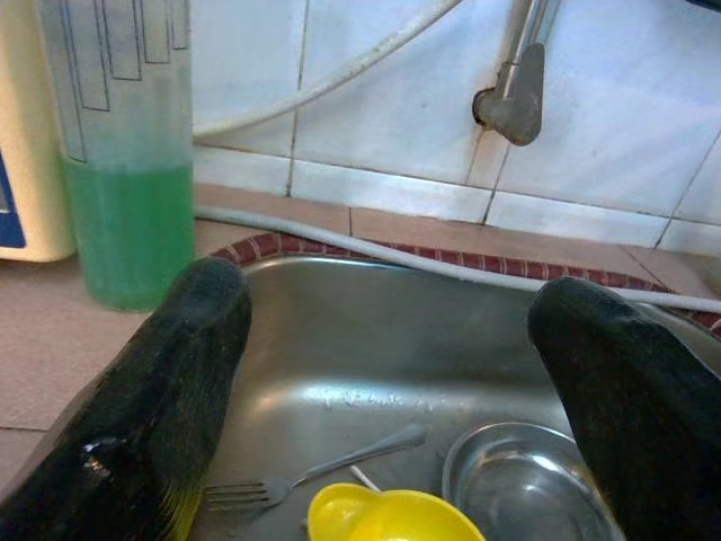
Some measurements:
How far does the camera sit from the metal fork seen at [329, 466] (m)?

Approx. 0.363 metres

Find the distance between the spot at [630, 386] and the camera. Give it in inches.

Approx. 2.7 inches

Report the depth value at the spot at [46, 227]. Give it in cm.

Approx. 22.9 centimetres

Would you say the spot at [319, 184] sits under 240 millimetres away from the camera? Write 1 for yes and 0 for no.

0

